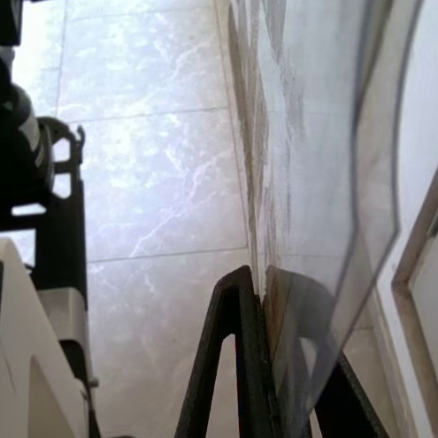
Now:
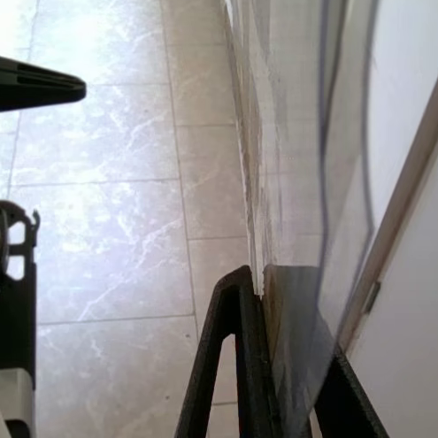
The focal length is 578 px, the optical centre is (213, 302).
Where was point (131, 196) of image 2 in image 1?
[179, 128]
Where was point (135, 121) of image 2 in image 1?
[181, 49]
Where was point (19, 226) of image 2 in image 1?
[64, 142]
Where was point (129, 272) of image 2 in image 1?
[180, 207]
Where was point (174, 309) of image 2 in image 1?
[227, 242]
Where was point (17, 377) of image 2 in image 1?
[68, 297]
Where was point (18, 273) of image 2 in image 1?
[64, 192]
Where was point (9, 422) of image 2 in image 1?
[62, 342]
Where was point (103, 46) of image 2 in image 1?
out of view
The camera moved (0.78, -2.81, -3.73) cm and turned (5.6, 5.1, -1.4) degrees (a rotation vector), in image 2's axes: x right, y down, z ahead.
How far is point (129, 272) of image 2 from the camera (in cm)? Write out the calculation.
Match in image 1: (180, 207)
Lens distortion: small
With the camera's turn undone = (180, 207) rotated by (-5.6, -5.1, 1.4) degrees = (130, 262)
Shift in y = 262 - 272 = -10 px
Pixels from centre = 262 - 302 = -40 px
Depth = (focal length * move down - pixels from centre * move ahead) / shift = (578 * (-2.81) - (-40) * (-3.73)) / (-10) = (-1624.18 - 149.2) / (-10) = -1773.38 / (-10) = 177.3 cm
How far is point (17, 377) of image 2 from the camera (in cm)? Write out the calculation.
Match in image 1: (68, 297)
Lens distortion: small
With the camera's turn undone = (68, 297) rotated by (-5.6, -5.1, 1.4) degrees = (11, 350)
Shift in y = 350 - 377 = -27 px
Pixels from centre = 350 - 302 = 48 px
Depth = (focal length * move down - pixels from centre * move ahead) / shift = (578 * (-2.81) - 48 * (-3.73)) / (-27) = (-1624.18 - (-179.04)) / (-27) = -1445.14 / (-27) = 53.5 cm
